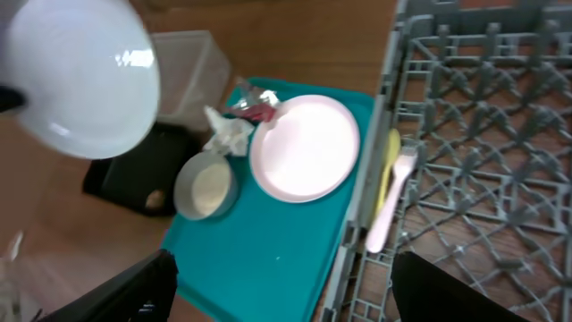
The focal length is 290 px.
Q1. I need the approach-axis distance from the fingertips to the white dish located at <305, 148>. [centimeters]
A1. 38.1 cm

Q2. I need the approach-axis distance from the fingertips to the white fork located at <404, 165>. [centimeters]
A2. 27.5 cm

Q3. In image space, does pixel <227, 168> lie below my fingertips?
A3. No

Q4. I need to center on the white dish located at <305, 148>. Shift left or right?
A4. Right

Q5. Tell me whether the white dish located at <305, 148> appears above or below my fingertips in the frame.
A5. Above

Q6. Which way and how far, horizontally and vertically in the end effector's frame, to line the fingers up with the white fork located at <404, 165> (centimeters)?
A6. Right by 15.8 cm; down by 9.5 cm

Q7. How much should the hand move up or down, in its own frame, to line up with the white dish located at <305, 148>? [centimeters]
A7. Down by 11.4 cm

